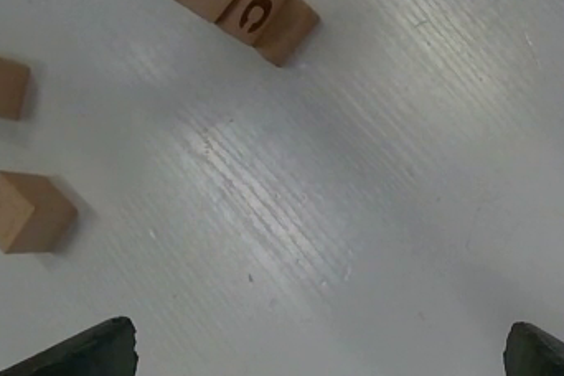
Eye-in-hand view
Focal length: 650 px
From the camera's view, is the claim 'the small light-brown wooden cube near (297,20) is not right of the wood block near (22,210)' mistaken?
yes
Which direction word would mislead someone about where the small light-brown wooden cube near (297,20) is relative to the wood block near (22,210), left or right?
left
